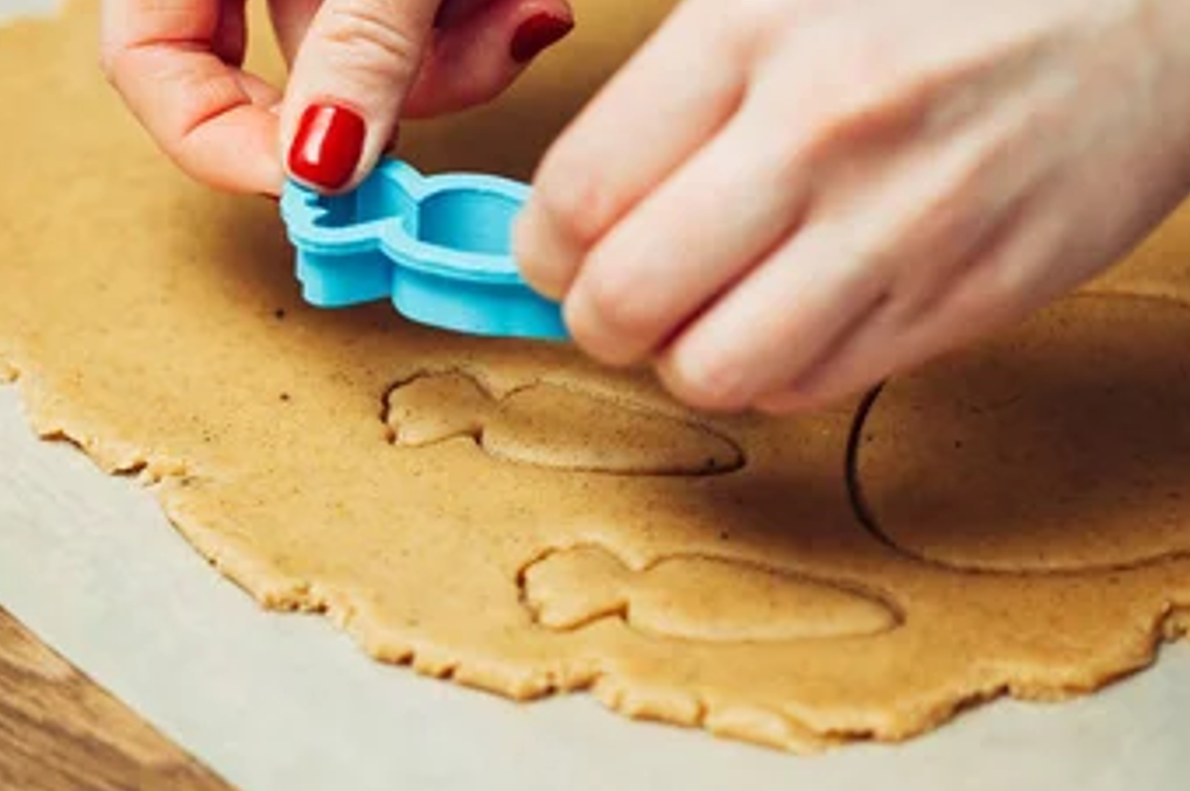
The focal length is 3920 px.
(1) what is distance of the gingerbread dough at column 603, row 463 to the camera
Reply in plain English.
Solution: Looking through the camera, the gingerbread dough at column 603, row 463 is about 76.4 cm away.
(2) From the camera, how far is the blue cookie cutter at column 421, row 250? Reply in plain English.
Solution: The blue cookie cutter at column 421, row 250 has a depth from the camera of 72.4 cm.
(3) Could you estimate how far pixel column 330, row 572 is from the camera? Reply in plain English.
Solution: The distance between the lens and pixel column 330, row 572 is 73.7 cm.
(4) Check whether the distance from the camera to pixel column 75, row 740 is below 40 cm. Write 1 for yes and 0 for no.
Solution: 0
(5) What distance is pixel column 810, row 47 from the camera at? Reply in plain English.
Solution: Seen from the camera, pixel column 810, row 47 lies at a depth of 66.7 cm.
(6) Work out how far pixel column 260, row 740 is from the camera's viewpoint. Reply in plain English.
Solution: The range from the camera to pixel column 260, row 740 is 70.9 cm.
